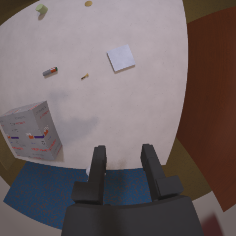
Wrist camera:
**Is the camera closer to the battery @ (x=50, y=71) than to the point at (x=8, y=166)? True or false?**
true

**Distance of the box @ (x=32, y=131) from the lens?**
26.2 cm

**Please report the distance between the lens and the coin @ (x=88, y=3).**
18.2 cm

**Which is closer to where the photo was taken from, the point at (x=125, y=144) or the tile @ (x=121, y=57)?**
the tile @ (x=121, y=57)

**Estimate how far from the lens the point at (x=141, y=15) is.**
20.9 cm

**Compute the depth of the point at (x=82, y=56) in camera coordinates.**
26.0 cm

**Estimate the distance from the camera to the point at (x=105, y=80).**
29.5 cm

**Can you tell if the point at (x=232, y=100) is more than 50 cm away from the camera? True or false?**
false

